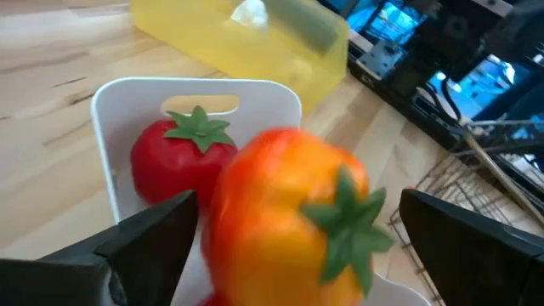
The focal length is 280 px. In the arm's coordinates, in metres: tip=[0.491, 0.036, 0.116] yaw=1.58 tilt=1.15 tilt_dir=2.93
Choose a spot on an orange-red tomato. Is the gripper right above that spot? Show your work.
Orange-red tomato: at (289, 225)
Spot straight below the gripper: (300, 203)
Offset right in the image ≈ -0.010 m
Offset up in the image ≈ -0.018 m
Image right, in the arm's axes = (cos(yaw), sin(yaw)) = (cos(1.58), sin(1.58)) = (-0.009, 1.000)
Image up, in the arm's axes = (-sin(yaw), cos(yaw)) = (-1.000, -0.009)
Move = offset right × image right + offset up × image up = -0.010 × (-0.009, 1.000) + (-0.018) × (-1.000, -0.009) = (0.018, -0.010) m
Goal = tip + move = (0.491, 0.036) + (0.018, -0.010) = (0.509, 0.026) m
Distance to move = √(0.018² + (-0.010)²) = 0.021 m
Lined up (within 0.02 m)? 0.021 ≥ 0.02, so no
